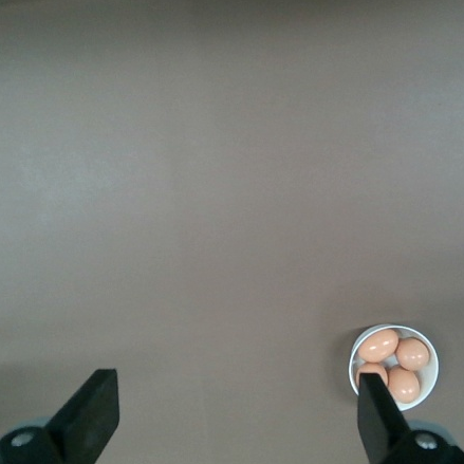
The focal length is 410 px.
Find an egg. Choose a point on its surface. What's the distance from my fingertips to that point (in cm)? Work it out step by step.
Where the fingertips would meet: pixel (241, 381), depth ≈ 16.4 cm
Egg: pixel (379, 344), depth ≈ 54.5 cm
Forward = object depth − fingertip depth = 54.5 − 16.4 = 38.1 cm
Right of the fingertips ≈ 15.9 cm
Down from the fingertips ≈ 9.0 cm
Distance = √(forward² + right² + down²) = √(38.1² + 15.9² + 9.0²) = 42.3 cm
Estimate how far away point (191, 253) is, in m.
0.58
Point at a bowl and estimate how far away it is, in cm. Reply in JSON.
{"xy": [427, 375], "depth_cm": 54.9}
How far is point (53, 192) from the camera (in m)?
0.57
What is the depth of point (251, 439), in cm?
60.1
